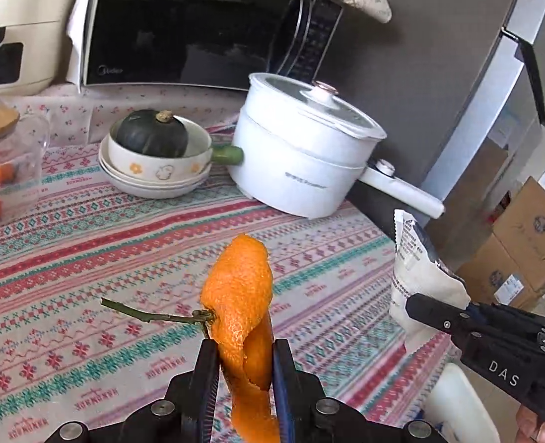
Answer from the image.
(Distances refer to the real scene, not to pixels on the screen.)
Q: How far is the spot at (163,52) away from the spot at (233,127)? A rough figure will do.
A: roughly 23 cm
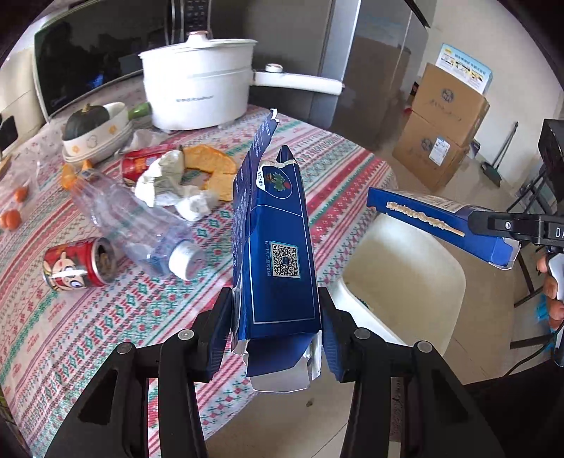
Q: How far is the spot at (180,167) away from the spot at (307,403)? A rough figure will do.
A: roughly 51 cm
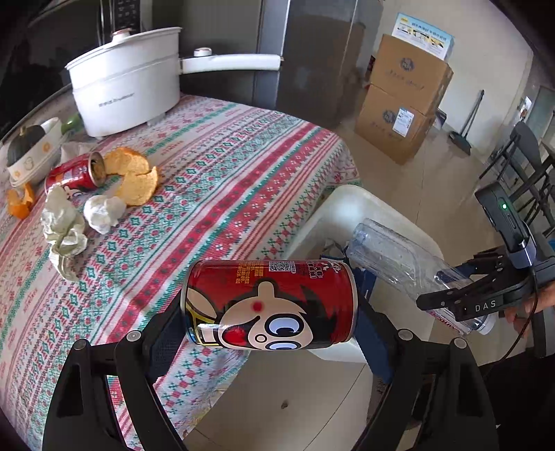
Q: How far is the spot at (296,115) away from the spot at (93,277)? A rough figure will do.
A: roughly 63 cm
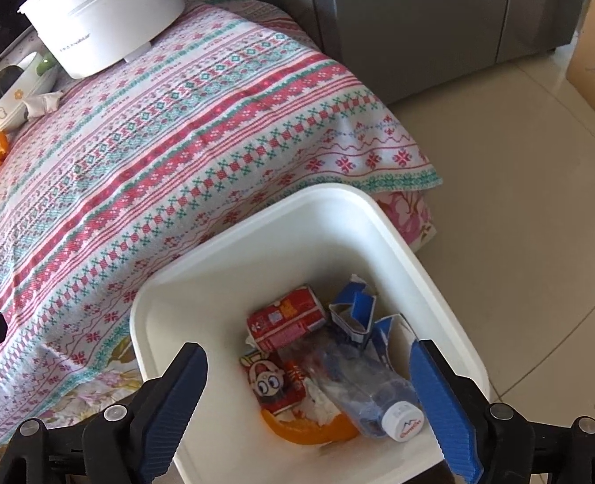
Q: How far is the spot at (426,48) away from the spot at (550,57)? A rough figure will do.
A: roughly 59 cm
